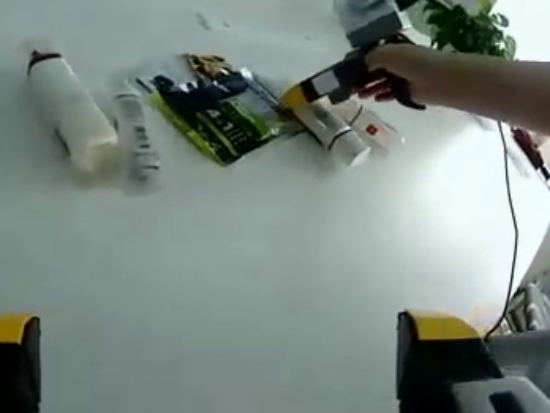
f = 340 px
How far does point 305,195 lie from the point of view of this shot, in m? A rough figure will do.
approximately 0.34 metres

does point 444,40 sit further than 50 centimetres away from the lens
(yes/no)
yes

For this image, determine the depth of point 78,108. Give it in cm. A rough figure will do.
approximately 22 centimetres

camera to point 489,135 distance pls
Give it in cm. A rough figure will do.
approximately 91 centimetres

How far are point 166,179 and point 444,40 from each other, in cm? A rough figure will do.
approximately 103 centimetres

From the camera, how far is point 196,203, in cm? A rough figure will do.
approximately 27 centimetres

